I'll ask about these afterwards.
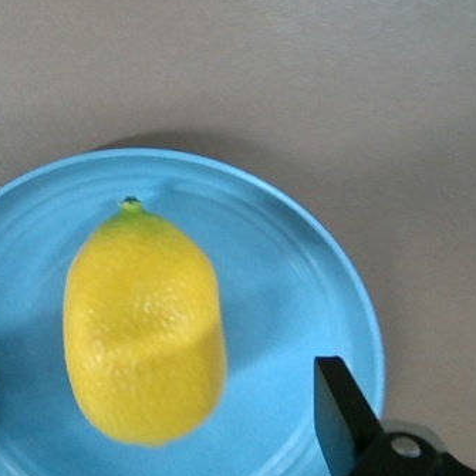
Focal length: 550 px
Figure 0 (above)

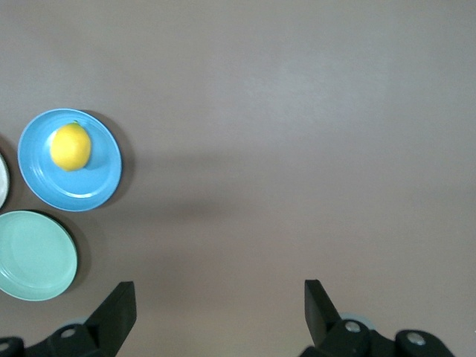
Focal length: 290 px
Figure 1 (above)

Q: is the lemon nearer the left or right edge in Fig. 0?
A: Left.
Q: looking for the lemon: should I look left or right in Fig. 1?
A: Left.
